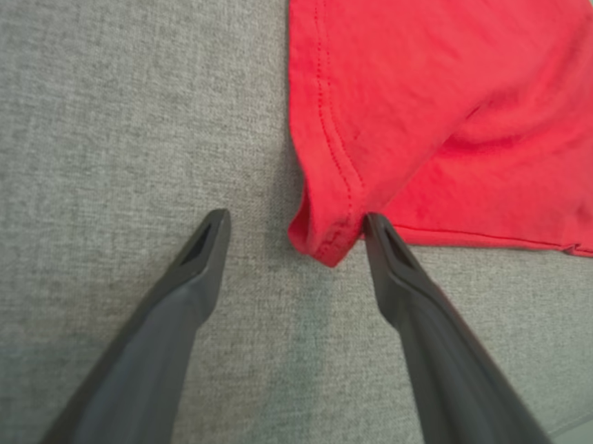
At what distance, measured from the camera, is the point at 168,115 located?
9.1 centimetres

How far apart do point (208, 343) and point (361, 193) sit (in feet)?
0.21

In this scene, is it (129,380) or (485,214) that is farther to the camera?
(485,214)

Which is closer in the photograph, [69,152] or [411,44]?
[69,152]

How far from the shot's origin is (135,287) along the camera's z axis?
0.268ft

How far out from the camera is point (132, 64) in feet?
0.29

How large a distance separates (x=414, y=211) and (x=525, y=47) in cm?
14.5

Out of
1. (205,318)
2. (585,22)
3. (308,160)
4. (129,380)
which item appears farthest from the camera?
(585,22)

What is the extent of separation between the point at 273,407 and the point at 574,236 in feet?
0.62

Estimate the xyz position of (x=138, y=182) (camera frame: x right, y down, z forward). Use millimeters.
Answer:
(-41, -10, 85)

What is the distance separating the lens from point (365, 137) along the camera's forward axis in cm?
12.1

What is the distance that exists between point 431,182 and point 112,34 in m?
0.12

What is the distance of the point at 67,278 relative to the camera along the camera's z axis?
75 millimetres

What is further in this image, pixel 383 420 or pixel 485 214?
pixel 485 214

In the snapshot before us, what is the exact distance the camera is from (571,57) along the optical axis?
0.21m

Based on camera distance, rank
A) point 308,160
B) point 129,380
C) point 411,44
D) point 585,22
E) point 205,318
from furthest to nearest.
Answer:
point 585,22 > point 411,44 > point 308,160 > point 205,318 > point 129,380

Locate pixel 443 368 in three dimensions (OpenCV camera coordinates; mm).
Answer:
(27, 27, 64)

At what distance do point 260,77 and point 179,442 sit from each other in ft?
0.35

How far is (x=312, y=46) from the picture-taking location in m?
0.12

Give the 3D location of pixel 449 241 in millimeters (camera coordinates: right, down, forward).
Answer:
(63, 8, 140)

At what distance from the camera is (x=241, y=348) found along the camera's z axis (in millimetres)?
93

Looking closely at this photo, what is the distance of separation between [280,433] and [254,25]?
130 millimetres

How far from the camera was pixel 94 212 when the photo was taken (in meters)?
0.08
